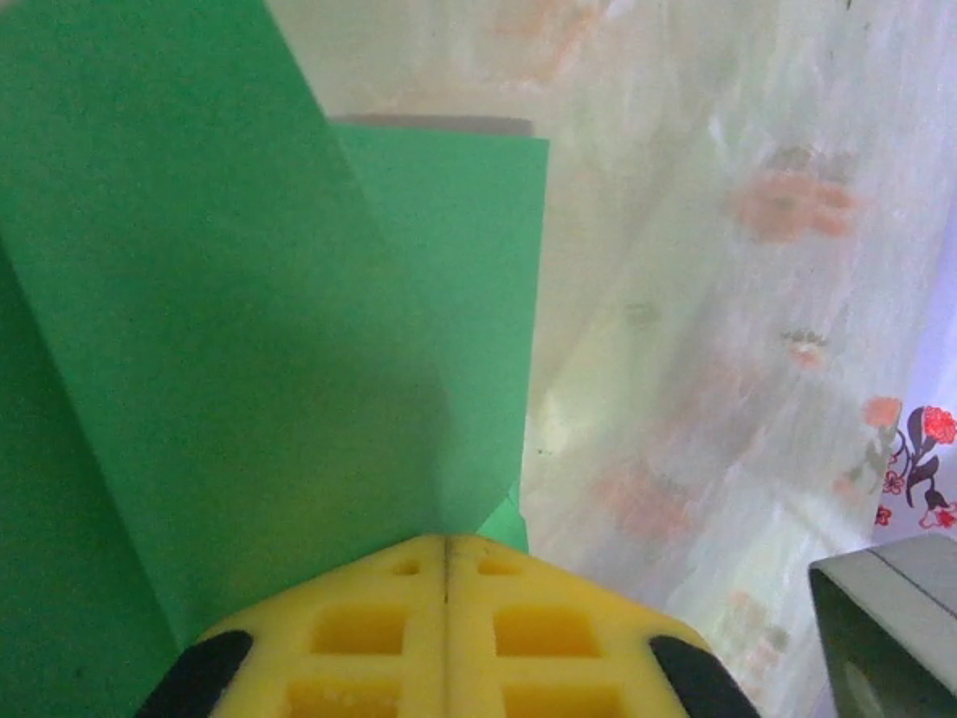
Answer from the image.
The lateral shift required before the jaws line up with the green paper at pixel column 167, row 348 is 26mm left.
In the wrist camera image, the vertical offset of the green paper at pixel column 167, row 348 from the gripper's pointing line is 42mm up.
The green paper at pixel column 167, row 348 appears at a camera distance of 59mm.
